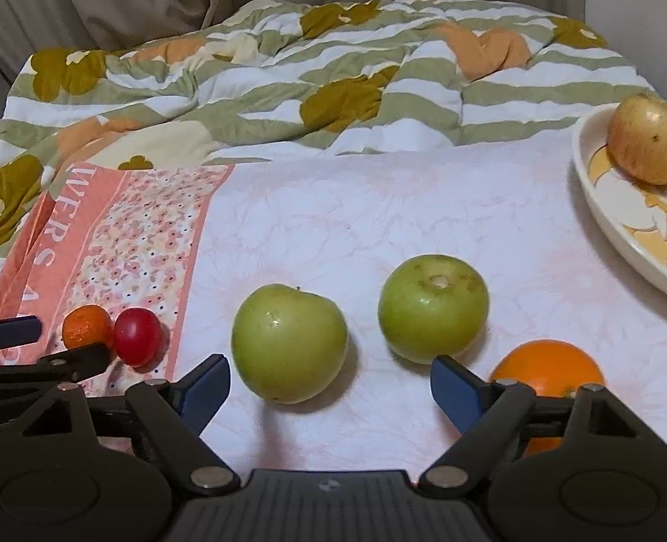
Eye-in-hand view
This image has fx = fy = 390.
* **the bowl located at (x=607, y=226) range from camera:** 19.3 cm
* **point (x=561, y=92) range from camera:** 61.4 cm
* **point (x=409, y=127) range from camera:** 52.1 cm
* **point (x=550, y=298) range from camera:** 20.1 cm
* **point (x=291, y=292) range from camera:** 17.5 cm
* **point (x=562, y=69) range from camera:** 64.6 cm
